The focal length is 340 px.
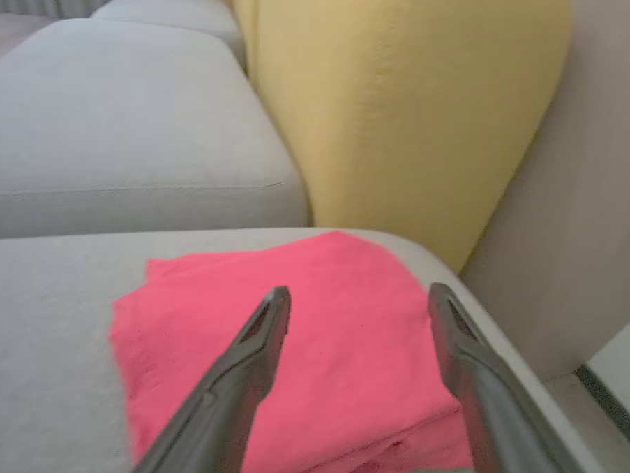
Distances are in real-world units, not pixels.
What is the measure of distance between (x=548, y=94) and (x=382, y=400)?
490 millimetres

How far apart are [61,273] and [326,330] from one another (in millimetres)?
224

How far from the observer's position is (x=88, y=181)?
46.4cm

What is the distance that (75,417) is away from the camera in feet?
0.62

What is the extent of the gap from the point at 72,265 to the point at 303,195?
355mm

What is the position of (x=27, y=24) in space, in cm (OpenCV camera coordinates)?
(-193.1, -142.2, 254.4)

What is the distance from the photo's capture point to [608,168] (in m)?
0.42

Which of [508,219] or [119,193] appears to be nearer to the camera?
[119,193]

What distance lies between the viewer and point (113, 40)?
946 millimetres

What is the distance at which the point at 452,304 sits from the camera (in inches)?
3.68

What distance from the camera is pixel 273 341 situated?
0.287 feet

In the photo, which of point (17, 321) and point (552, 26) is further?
point (552, 26)

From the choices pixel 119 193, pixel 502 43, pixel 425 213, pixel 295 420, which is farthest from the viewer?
pixel 425 213

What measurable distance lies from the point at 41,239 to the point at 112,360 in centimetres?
17.8

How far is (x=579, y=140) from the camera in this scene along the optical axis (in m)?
0.45

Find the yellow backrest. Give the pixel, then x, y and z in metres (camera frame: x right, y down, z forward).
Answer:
(395, 114), at (0.100, -0.150, 0.430)

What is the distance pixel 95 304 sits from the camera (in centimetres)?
26.0

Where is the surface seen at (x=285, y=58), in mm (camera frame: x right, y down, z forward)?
(-64, -391, 803)
